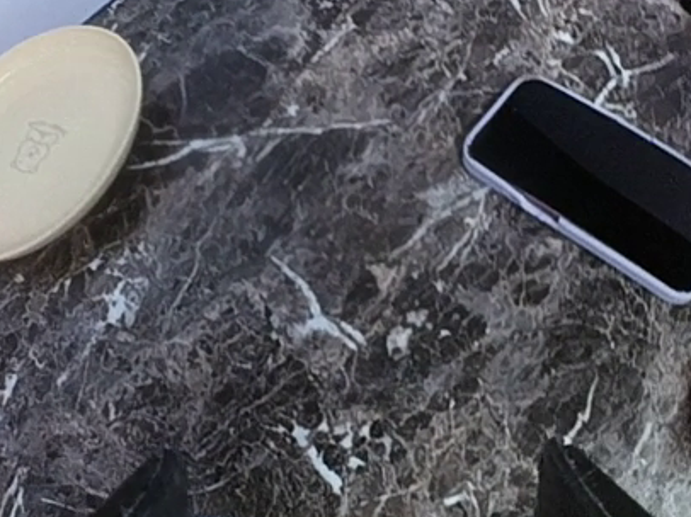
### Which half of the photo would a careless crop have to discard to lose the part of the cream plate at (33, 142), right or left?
left

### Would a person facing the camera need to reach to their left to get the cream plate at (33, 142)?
no

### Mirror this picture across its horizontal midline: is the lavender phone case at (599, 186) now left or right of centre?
right

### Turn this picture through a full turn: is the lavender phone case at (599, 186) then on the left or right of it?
right

